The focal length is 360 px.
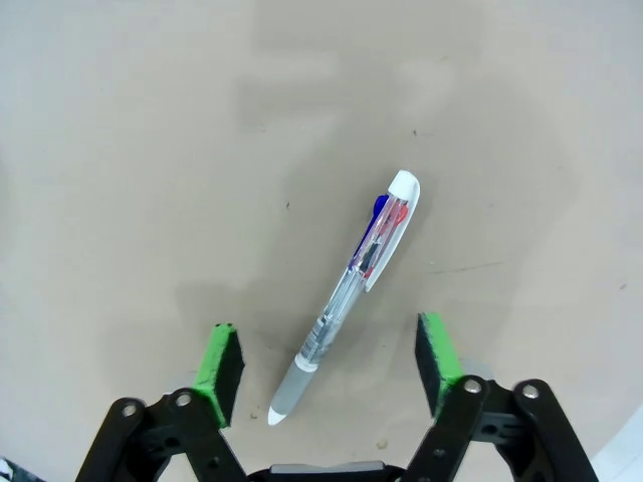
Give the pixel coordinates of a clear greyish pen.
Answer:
(347, 291)

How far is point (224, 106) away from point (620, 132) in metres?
0.16

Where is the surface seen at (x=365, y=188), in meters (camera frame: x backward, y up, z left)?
(-0.126, 0.021, -0.015)

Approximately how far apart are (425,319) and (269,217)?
0.07 meters

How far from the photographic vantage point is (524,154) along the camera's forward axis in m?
0.12

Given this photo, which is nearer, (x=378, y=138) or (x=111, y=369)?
(x=378, y=138)

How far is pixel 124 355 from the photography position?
0.548 feet

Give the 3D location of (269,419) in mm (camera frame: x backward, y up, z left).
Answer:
(-177, -91, 28)

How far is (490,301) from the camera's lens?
14.6 centimetres

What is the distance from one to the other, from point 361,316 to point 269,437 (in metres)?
0.10

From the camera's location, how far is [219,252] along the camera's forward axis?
13.9cm

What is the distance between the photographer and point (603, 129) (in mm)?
111

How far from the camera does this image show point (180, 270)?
0.468 ft

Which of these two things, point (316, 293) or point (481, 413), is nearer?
point (481, 413)

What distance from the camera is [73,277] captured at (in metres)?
0.15

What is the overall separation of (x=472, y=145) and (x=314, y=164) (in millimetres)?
57

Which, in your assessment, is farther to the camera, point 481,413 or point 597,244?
point 597,244

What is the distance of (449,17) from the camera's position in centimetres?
9.9
